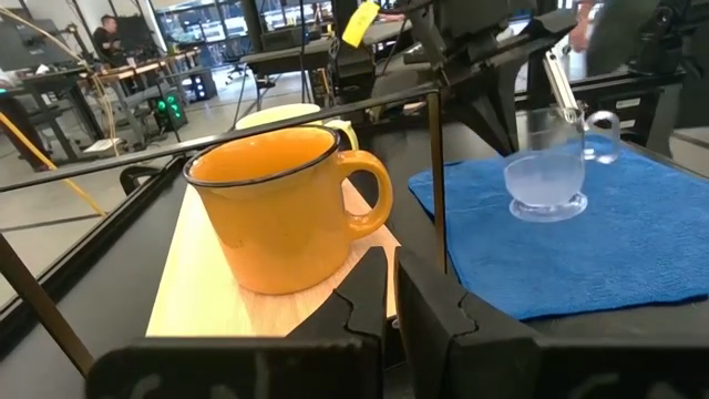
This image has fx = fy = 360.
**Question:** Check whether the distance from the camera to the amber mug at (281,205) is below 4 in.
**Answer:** no

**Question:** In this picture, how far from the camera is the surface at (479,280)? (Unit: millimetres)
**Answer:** around 297 mm

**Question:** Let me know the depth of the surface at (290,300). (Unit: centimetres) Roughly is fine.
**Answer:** around 25 cm

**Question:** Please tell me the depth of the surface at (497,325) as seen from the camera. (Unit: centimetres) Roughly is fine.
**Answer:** around 6 cm

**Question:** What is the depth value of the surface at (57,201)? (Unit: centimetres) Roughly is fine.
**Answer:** around 289 cm

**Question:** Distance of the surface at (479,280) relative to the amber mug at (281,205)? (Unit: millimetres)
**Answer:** around 177 mm

